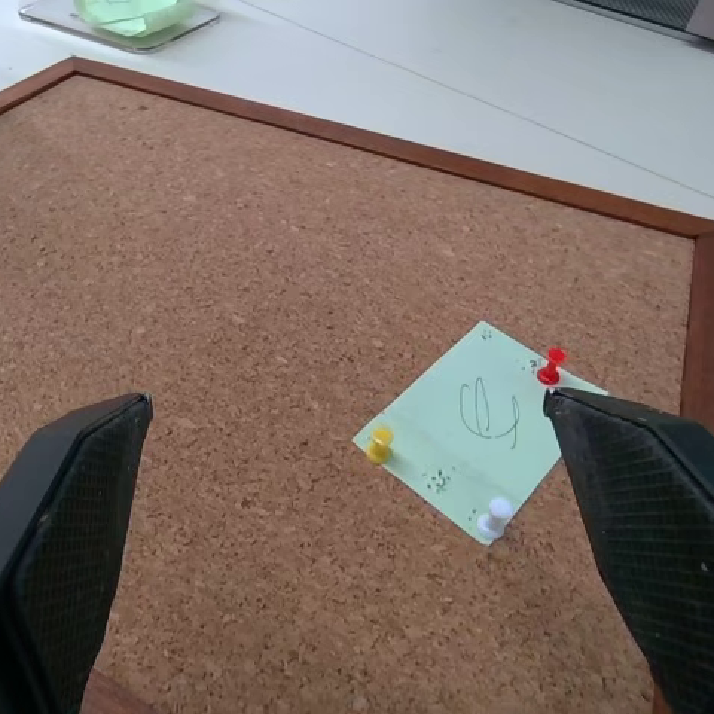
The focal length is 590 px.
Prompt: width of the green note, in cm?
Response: 5.0 cm

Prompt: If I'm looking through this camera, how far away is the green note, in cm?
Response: 18.8 cm

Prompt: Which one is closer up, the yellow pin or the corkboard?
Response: the yellow pin

